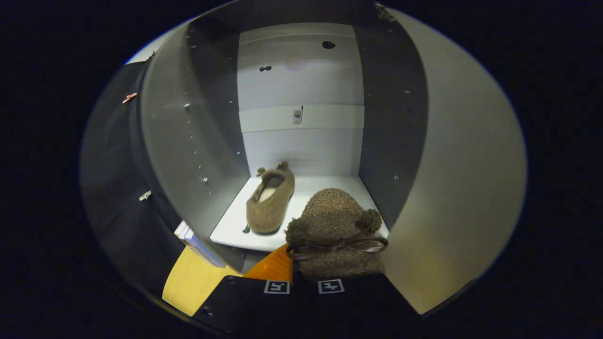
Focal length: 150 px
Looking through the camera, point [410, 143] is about 17.6 centimeters away.
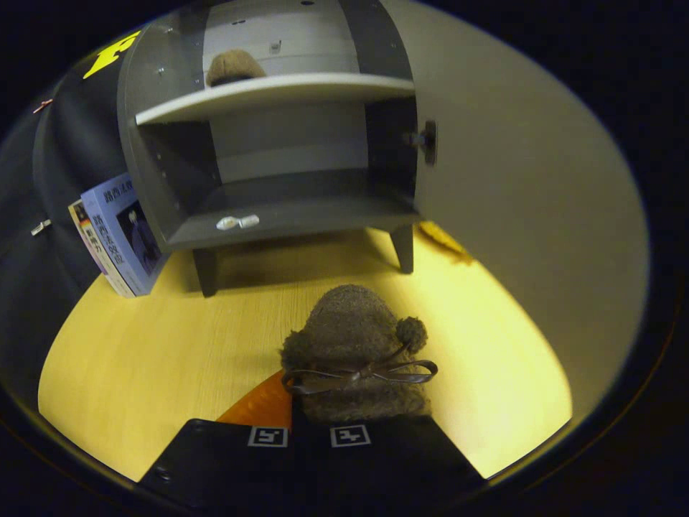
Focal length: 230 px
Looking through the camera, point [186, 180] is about 30.0 centimeters away.
